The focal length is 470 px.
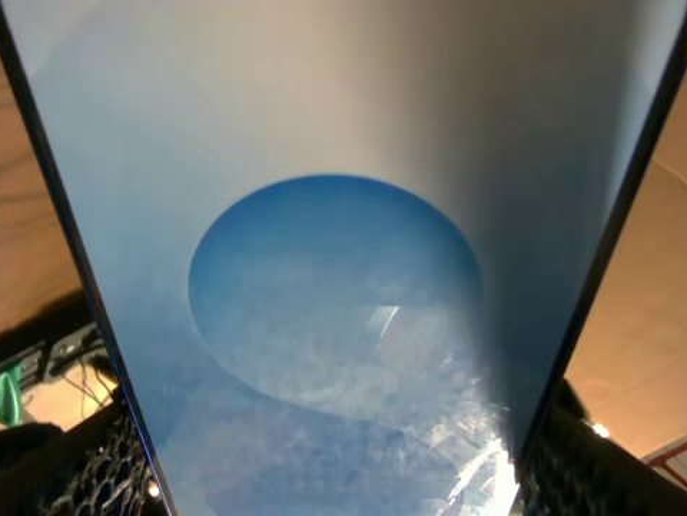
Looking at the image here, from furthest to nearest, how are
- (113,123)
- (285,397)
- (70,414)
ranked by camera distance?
(70,414) > (285,397) > (113,123)

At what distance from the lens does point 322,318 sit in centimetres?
7.5

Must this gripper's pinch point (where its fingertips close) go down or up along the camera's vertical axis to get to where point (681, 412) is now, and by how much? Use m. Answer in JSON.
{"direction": "down", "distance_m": 0.228}

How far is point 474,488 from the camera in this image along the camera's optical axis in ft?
0.295

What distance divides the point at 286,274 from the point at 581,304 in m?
0.045

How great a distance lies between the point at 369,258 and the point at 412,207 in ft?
0.033

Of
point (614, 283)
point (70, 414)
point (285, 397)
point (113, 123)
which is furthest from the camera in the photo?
point (614, 283)

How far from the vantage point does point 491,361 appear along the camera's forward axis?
7.7 cm

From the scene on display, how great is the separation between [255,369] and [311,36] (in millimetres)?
52

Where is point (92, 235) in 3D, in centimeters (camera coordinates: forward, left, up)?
(6.7, 3.7, 0.3)

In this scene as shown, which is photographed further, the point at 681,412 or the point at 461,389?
the point at 681,412

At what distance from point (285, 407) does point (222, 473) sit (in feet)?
0.069

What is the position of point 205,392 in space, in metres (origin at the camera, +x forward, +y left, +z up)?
(0.080, 0.024, -0.023)

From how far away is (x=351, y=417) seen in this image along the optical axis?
83mm

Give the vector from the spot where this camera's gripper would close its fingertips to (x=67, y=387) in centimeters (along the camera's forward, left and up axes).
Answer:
(36.3, 27.4, -9.6)

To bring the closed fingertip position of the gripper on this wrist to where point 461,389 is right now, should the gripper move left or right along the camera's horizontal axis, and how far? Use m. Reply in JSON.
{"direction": "right", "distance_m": 0.022}

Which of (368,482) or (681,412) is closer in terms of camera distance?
(368,482)

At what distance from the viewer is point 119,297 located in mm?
72

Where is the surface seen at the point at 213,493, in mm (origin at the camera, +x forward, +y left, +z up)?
(92, 26, -47)

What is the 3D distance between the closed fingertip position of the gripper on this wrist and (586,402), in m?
0.926

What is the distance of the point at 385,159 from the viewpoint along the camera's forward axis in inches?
2.45

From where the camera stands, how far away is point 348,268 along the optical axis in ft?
0.231

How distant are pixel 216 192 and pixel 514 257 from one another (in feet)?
0.143

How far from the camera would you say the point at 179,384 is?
0.261 ft

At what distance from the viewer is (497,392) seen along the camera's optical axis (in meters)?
0.080

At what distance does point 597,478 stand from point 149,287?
76mm
